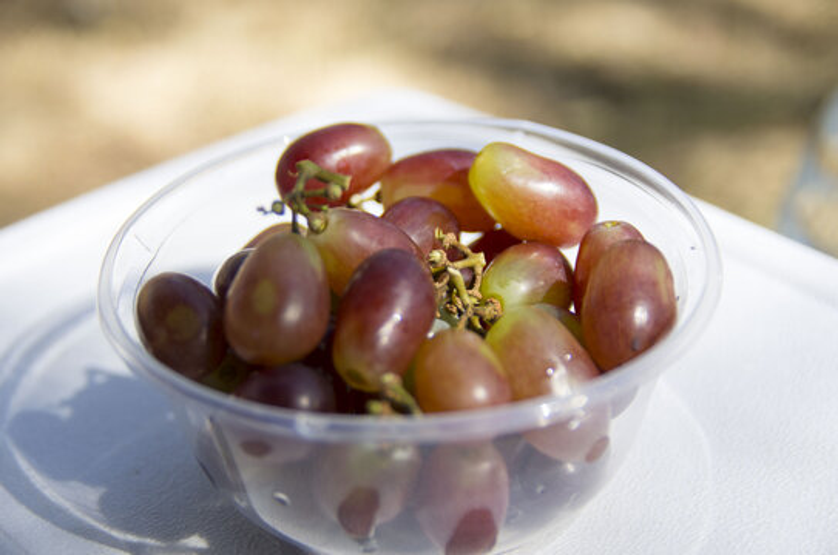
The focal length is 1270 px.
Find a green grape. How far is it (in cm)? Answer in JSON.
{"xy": [278, 302], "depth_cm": 21.0}
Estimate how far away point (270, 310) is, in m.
0.21
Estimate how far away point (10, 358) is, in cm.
29.1
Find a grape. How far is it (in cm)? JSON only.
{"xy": [550, 375], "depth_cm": 21.4}
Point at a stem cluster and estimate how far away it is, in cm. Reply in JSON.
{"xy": [459, 287], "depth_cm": 23.4}
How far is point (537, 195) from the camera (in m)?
0.26
